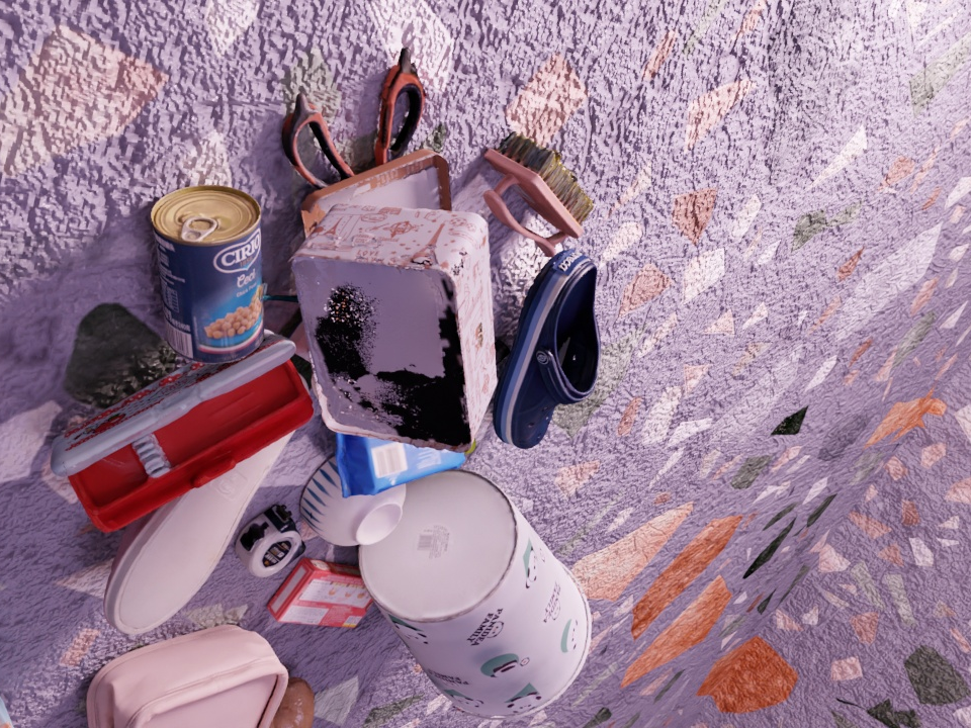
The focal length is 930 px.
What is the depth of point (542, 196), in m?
0.830
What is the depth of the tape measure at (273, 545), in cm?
94.7
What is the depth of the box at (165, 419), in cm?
71.8
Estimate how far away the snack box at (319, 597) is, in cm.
108.5
